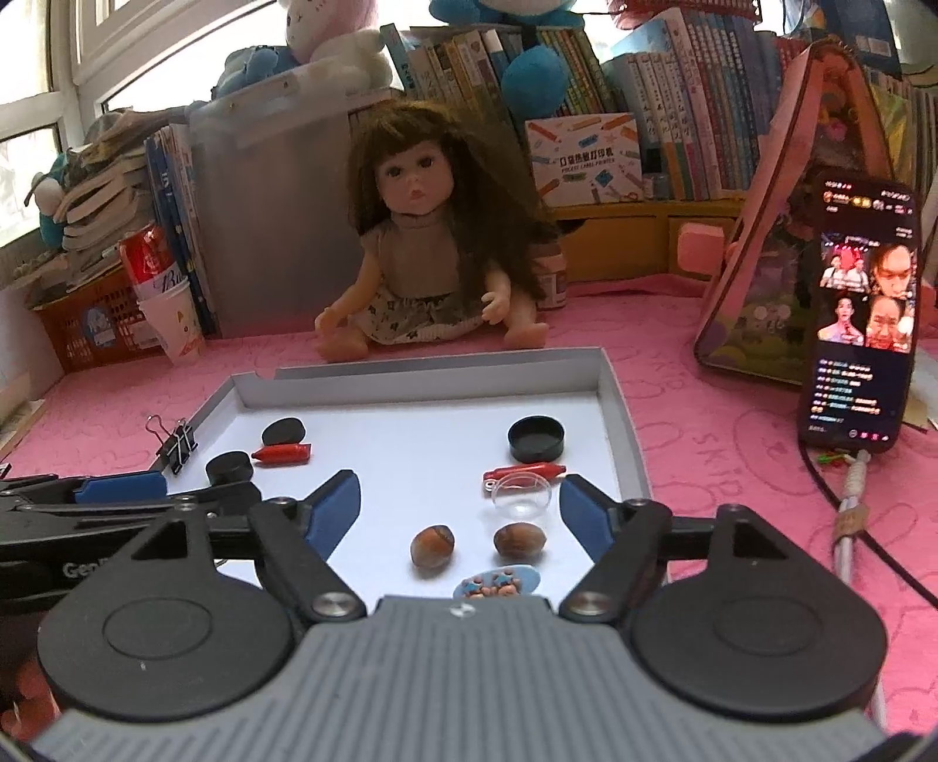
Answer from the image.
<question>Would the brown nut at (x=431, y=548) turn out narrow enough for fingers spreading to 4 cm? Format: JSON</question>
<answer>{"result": true}</answer>
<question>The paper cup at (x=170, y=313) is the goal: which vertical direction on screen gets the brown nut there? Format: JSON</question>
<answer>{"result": "up"}</answer>
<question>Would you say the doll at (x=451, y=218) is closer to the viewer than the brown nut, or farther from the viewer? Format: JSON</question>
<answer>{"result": "farther"}</answer>
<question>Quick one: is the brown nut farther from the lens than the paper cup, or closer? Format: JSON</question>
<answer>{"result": "closer"}</answer>
